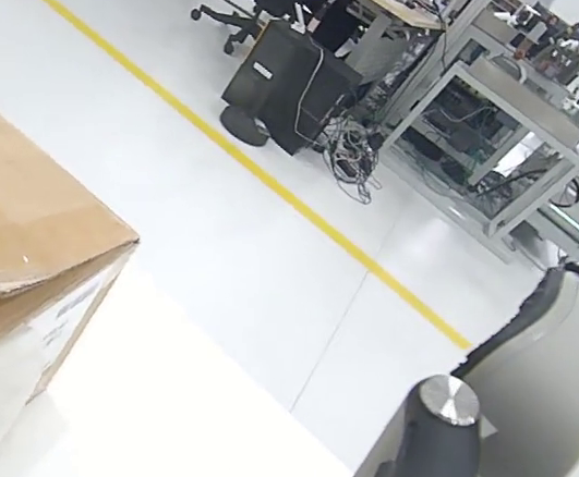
[request] What's the camera's distance to the point at column 339, row 362?
A. 16.8 ft
B. 11.6 ft
C. 7.9 ft
D. 5.5 ft
[reply] D
[request] Can you estimate how far the point at column 218, row 76 is from the point at column 339, row 362?
A. 18.8 ft
B. 5.3 ft
C. 10.0 ft
D. 2.9 ft
[reply] B
[request] Guess how far the point at column 431, row 126 is from the lens.
A. 25.7 ft
B. 12.5 ft
C. 36.8 ft
D. 17.9 ft
[reply] B
